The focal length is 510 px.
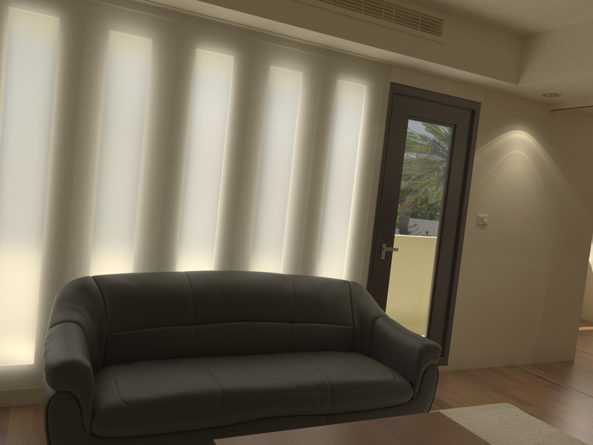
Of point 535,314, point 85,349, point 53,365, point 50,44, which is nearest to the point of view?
point 53,365

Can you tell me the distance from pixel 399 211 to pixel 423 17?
1.55 metres

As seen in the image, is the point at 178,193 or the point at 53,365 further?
the point at 178,193

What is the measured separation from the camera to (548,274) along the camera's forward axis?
206 inches

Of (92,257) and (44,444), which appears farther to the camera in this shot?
(92,257)

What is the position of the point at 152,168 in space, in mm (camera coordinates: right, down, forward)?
(-951, -354, 3393)

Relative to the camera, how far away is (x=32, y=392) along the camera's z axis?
3.23 metres

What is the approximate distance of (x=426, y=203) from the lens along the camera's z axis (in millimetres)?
4522

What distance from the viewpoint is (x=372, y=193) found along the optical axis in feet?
13.7

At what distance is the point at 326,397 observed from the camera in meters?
2.93

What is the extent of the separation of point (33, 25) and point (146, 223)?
135cm

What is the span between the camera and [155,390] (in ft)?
8.46

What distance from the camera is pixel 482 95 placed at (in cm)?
458

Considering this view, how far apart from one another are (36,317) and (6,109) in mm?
1263

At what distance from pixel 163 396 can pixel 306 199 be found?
187 cm

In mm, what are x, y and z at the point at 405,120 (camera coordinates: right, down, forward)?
(912, -849, 4292)

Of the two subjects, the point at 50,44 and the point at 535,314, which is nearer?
the point at 50,44

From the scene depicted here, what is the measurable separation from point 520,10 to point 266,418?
10.9 ft

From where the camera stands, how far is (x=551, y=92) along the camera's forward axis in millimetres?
4518

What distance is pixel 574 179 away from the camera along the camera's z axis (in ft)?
17.3

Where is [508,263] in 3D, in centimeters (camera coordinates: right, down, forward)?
(205, 40, 497)

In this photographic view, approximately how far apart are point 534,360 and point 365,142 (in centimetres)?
304

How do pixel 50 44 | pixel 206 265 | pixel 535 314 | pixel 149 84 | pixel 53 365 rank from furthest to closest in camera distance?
pixel 535 314
pixel 206 265
pixel 149 84
pixel 50 44
pixel 53 365
